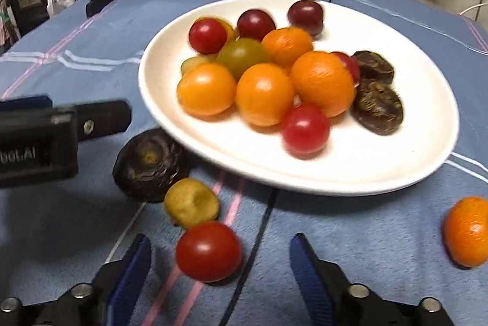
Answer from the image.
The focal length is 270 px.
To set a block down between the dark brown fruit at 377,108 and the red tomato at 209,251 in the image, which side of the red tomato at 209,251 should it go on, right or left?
right

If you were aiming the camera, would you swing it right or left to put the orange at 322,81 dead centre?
right

